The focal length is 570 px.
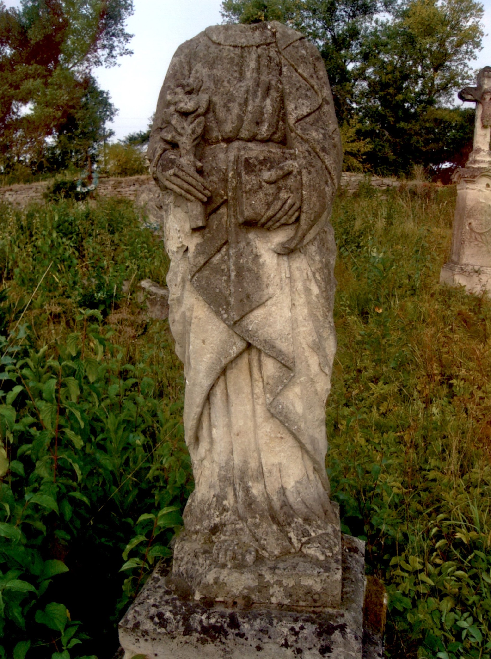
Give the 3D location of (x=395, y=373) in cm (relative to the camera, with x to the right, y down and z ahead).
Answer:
(136, 40, 519)

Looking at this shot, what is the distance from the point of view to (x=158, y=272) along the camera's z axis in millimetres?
7355

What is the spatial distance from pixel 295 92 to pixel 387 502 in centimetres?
236

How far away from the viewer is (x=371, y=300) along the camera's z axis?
6.40 m

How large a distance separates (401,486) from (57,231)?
5945 mm

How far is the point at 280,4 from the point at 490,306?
782 inches

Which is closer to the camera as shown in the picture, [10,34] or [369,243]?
[369,243]

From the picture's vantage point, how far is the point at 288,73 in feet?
6.66

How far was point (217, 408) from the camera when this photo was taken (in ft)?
7.24

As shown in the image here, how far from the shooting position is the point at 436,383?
506 centimetres

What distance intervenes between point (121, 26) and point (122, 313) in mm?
14201

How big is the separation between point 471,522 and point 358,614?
1.66 meters

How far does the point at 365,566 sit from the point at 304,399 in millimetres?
1444

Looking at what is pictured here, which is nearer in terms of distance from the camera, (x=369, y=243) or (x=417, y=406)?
(x=417, y=406)

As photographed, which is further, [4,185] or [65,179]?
[4,185]

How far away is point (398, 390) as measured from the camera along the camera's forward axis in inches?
199

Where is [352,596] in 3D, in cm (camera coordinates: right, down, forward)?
(41, 101, 216)

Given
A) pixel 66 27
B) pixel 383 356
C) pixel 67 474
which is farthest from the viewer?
pixel 66 27

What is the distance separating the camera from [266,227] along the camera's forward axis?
78.0 inches

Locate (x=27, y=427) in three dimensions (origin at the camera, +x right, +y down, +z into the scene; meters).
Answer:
(-1.20, 0.54, 3.13)

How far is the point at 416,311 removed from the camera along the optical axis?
6008 mm

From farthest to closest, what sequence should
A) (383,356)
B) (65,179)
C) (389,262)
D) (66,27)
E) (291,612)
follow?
(66,27) → (65,179) → (389,262) → (383,356) → (291,612)

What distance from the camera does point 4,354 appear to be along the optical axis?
10.2 ft
